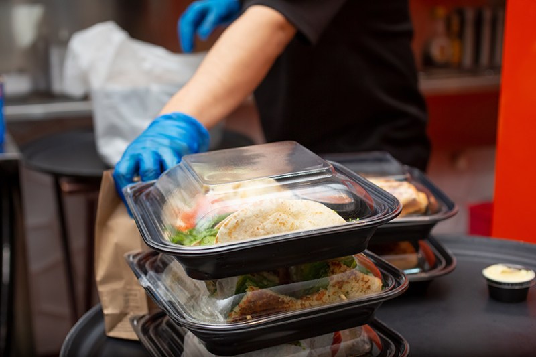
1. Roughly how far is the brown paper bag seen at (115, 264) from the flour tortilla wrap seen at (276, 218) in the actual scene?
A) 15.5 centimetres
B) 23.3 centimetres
B)
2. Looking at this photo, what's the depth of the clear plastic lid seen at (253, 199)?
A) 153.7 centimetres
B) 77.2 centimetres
B)
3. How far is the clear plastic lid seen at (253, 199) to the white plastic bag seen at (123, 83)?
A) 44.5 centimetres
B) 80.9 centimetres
B)
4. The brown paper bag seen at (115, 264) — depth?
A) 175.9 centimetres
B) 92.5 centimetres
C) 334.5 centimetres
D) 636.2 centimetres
B)
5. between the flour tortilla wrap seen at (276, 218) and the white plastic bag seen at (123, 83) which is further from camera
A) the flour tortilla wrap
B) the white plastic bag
B)
